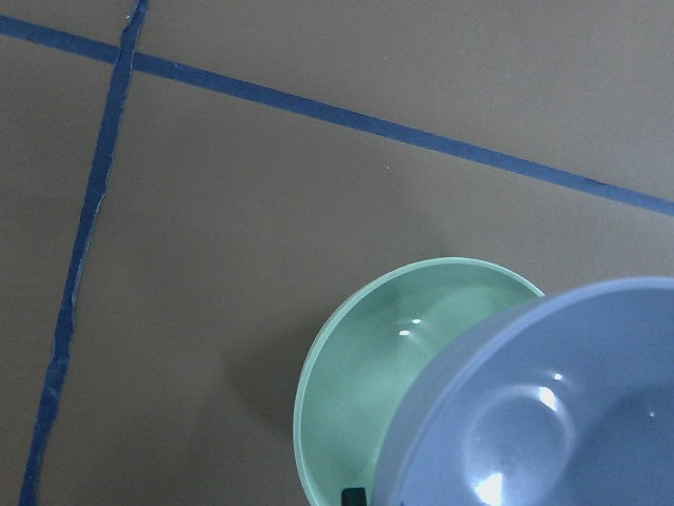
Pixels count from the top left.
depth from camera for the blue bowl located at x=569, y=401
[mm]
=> 210
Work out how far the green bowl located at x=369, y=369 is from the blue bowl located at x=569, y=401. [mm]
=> 102
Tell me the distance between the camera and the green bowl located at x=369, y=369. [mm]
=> 270
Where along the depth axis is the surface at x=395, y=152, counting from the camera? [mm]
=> 289
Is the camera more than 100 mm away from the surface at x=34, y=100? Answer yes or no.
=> yes
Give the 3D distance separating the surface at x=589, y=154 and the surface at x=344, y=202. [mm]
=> 168
